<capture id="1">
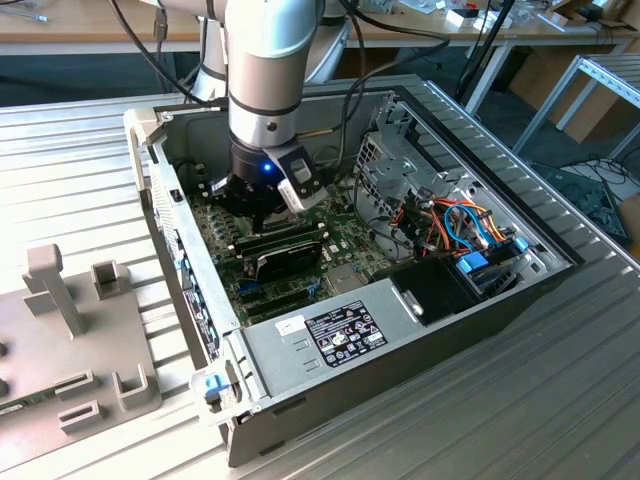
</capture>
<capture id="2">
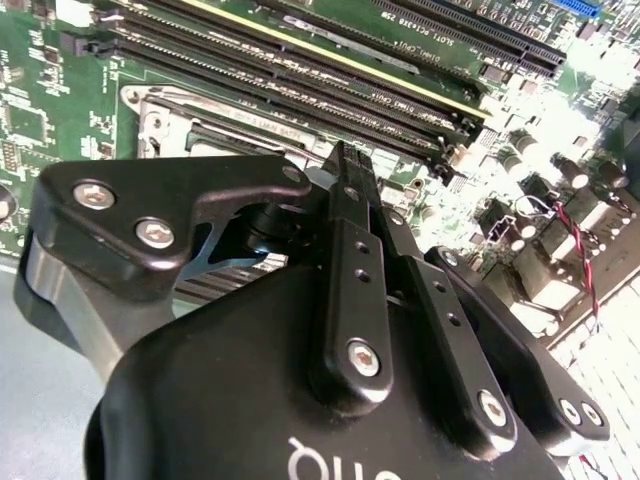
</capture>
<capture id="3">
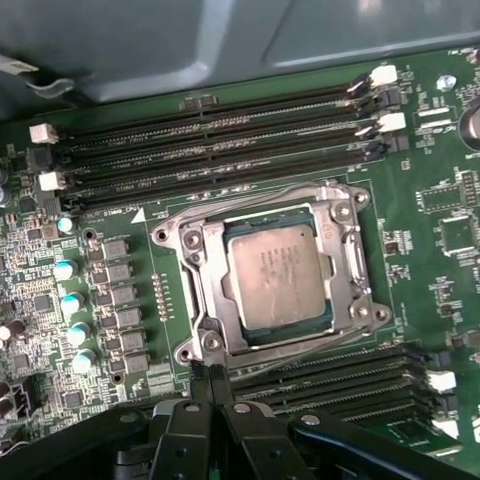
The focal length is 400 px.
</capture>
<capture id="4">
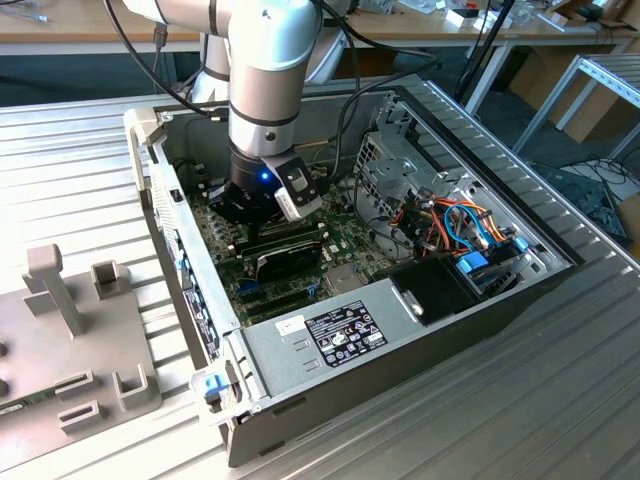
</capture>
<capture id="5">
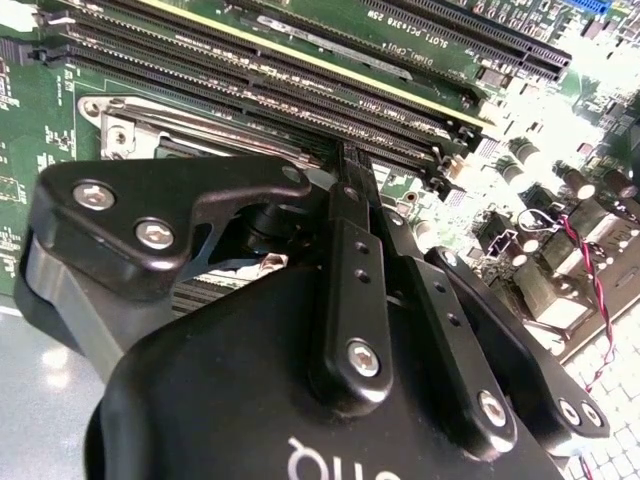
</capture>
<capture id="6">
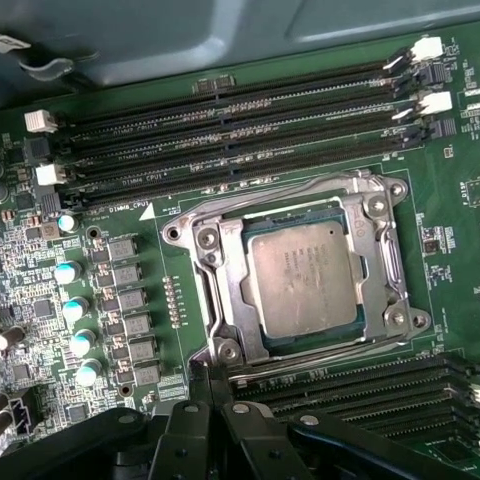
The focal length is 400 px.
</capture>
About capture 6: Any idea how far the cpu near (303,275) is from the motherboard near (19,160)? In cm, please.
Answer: 12.5 cm or so.
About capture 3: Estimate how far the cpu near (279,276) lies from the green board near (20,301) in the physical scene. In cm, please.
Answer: About 11.8 cm.
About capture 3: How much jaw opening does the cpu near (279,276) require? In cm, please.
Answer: About 4.1 cm across.
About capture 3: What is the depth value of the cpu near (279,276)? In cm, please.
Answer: About 17.8 cm.
